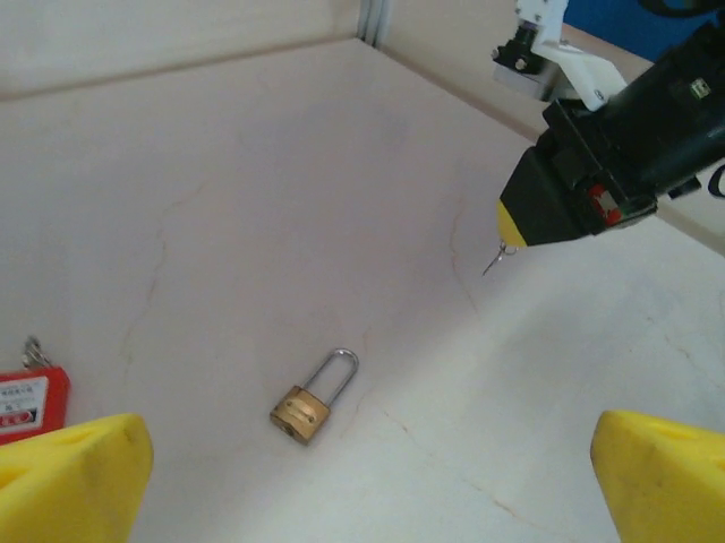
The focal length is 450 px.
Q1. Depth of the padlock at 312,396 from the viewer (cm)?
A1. 28.5 cm

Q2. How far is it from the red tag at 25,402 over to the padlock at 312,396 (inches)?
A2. 6.3 in

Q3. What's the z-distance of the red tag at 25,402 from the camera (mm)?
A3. 244 mm

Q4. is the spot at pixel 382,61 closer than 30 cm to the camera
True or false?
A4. False

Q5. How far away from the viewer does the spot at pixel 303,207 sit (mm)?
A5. 429 mm

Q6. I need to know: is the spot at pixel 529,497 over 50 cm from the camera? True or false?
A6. False

